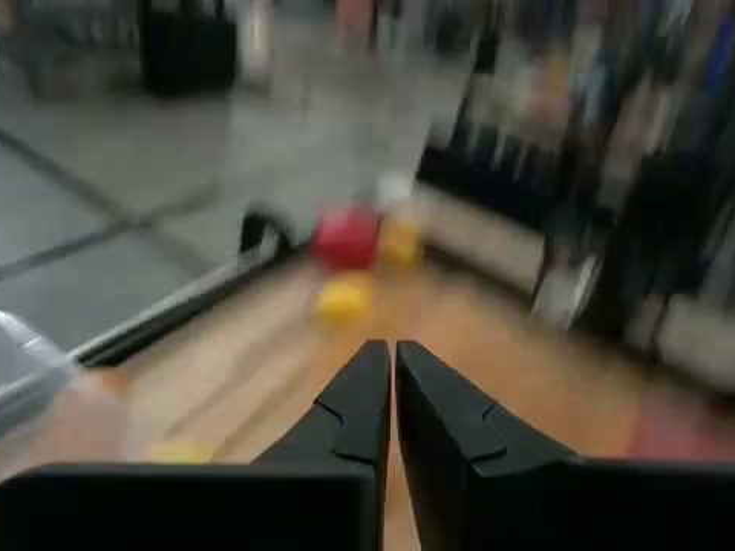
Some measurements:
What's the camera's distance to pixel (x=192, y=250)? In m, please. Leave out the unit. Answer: 2.05
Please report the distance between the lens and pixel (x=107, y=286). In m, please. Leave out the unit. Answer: 1.76
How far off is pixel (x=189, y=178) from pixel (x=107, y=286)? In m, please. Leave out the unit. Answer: 0.95
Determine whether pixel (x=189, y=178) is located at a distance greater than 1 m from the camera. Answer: yes
